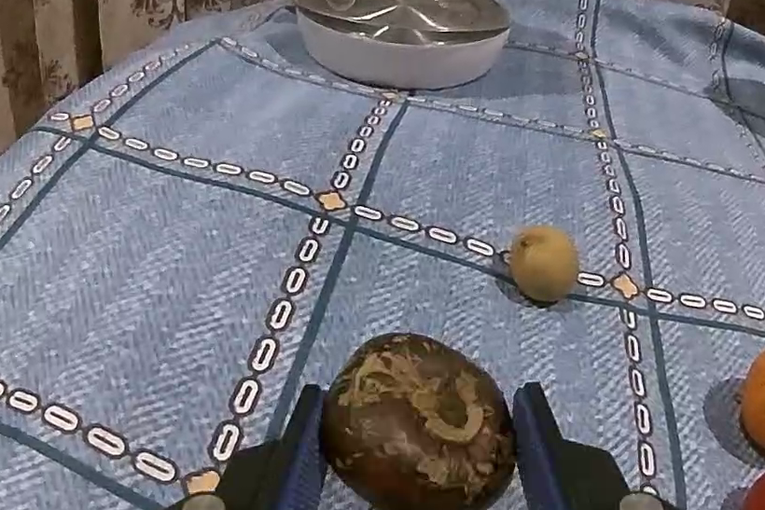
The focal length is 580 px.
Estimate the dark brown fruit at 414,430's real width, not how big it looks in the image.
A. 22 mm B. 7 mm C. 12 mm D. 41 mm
D. 41 mm
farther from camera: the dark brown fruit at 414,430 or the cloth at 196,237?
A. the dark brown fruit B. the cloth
B. the cloth
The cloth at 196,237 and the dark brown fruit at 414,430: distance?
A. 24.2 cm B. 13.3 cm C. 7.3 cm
B. 13.3 cm
